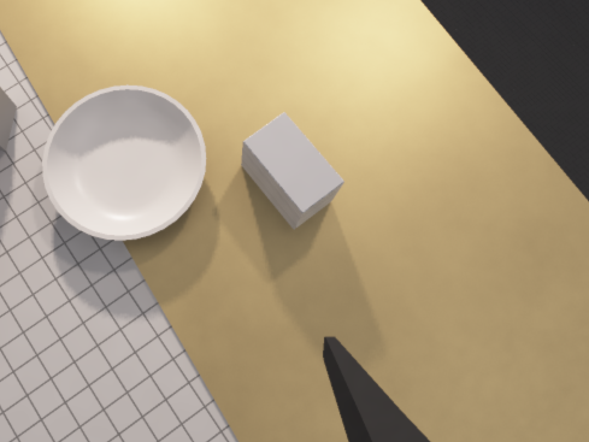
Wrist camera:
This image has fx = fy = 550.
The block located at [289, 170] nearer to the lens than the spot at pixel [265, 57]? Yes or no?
Yes
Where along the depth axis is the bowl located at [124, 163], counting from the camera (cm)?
Along the camera's viewing axis, the bowl located at [124, 163] is 35.2 cm out.
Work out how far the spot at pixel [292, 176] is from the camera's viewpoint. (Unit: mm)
The z-distance from the camera to the spot at pixel [292, 176] is 322 mm.
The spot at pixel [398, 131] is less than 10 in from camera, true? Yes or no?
No
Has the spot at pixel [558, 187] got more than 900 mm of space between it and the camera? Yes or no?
No
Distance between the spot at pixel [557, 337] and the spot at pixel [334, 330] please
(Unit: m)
A string stretched from the spot at pixel [557, 337] to the spot at pixel [334, 330] would measure 0.134 m.
